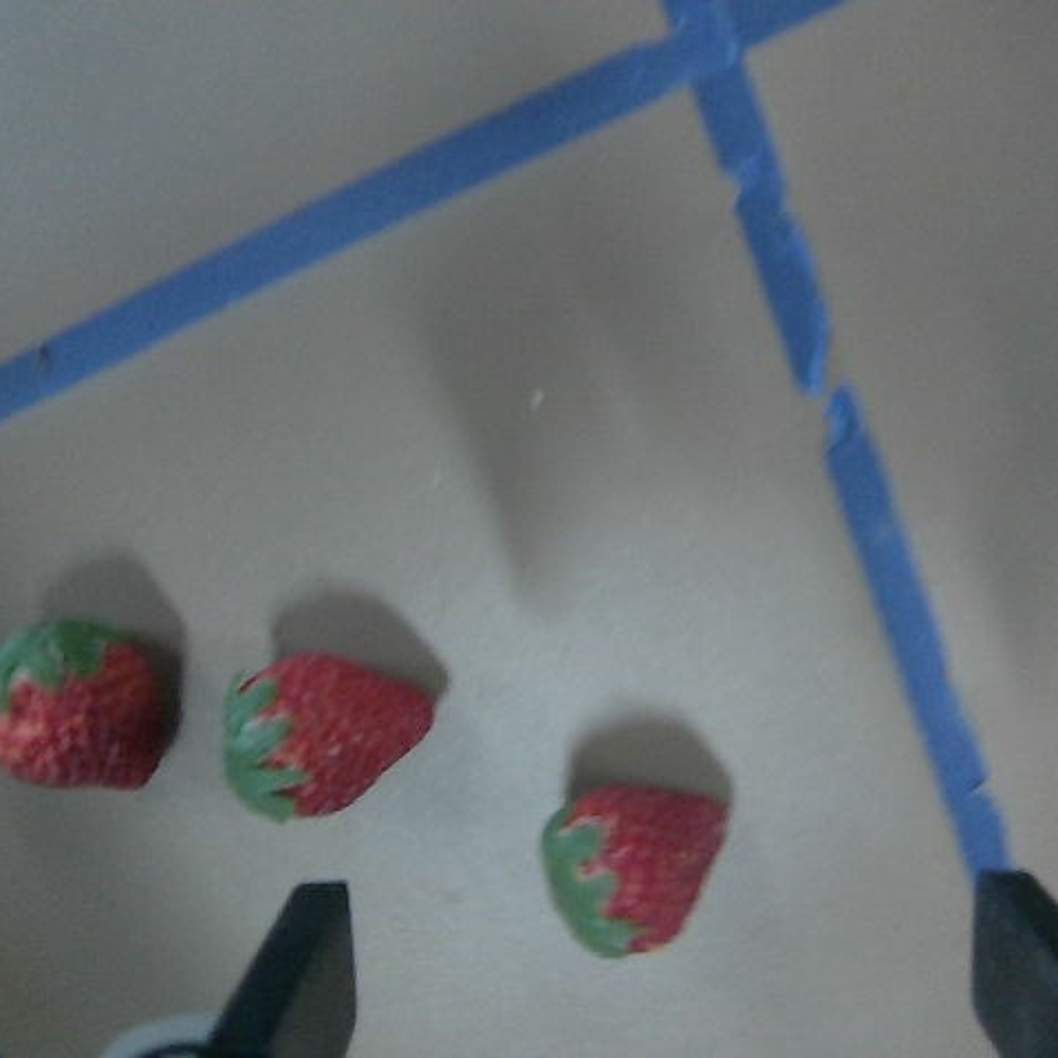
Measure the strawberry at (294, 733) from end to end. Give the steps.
Real size ≈ 3.2 cm
Opposite edges: (226, 706), (384, 769)
Size in pixels = sqrt((384 - 226)^2 + (769 - 706)^2) = 170 px
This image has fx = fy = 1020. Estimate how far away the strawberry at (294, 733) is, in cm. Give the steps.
Depth = focal length * real size / size in pixels = 1020 * 3.2 / 170 = 19.2 cm
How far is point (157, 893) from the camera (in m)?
0.232
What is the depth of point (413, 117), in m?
0.184
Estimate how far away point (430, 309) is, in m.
0.192
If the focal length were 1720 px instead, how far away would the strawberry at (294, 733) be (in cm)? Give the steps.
Depth = focal length * real size / size in pixels = 1720 * 3.2 / 170 = 32.4 cm
